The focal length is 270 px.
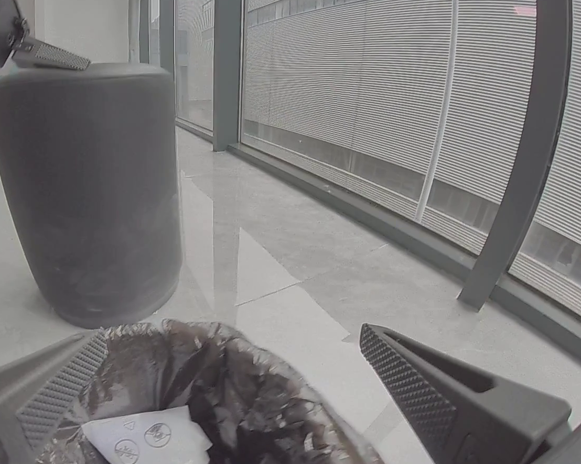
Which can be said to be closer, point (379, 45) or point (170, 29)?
point (379, 45)

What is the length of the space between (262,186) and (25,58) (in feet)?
3.36

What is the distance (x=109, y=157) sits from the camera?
278 millimetres

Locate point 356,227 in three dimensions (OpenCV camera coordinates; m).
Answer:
(0.218, -0.012, 0.911)

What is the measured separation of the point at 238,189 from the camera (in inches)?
42.68

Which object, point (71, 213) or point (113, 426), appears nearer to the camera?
point (113, 426)

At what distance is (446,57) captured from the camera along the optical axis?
619mm

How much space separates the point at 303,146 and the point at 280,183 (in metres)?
0.19

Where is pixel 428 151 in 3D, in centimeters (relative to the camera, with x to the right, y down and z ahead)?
(42.0, -22.6, 76.7)

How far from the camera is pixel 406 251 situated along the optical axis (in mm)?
812

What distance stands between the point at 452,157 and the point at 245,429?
806 millimetres

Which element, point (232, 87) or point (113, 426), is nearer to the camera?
point (113, 426)

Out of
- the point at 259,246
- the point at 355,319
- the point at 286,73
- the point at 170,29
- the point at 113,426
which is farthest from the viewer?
the point at 170,29

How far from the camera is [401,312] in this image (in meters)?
0.59

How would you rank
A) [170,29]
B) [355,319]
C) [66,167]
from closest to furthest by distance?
[66,167] → [355,319] → [170,29]

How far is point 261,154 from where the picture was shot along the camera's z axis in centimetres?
138.1

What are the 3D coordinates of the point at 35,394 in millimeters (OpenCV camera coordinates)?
(-56, 41, 41)

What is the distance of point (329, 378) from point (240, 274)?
12.21 inches

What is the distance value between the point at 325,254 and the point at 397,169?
0.38 metres

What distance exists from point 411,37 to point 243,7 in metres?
1.06

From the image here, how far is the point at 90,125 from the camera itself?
0.799 ft

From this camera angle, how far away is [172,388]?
0.674ft

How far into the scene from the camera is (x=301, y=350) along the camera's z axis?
48.3 centimetres
